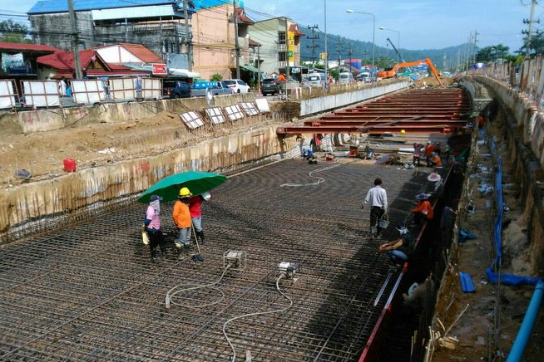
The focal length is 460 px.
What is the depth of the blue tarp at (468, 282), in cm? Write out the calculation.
Endpoints: (464, 272), (469, 292)
Actual span: about 29.5 cm
Span in pixels = sqrt((469 - 464)^2 + (292 - 272)^2) = 21 px
Depth = focal length * actual span / span in pixels = 460 * 29.5 / 21 = 646.2 cm
